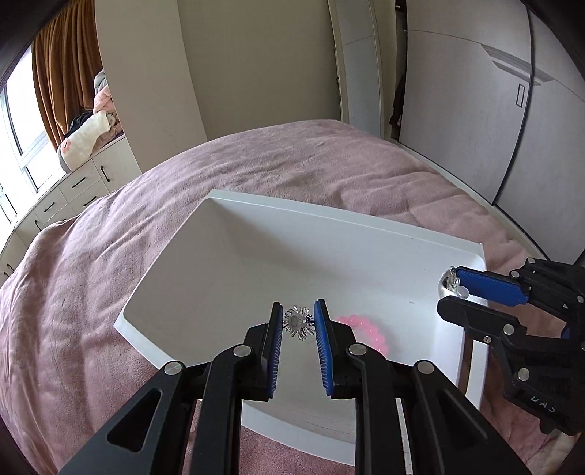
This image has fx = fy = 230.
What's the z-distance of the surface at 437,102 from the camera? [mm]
about 996 mm
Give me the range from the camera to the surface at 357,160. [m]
about 0.399 m
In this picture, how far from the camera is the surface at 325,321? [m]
about 0.098 m
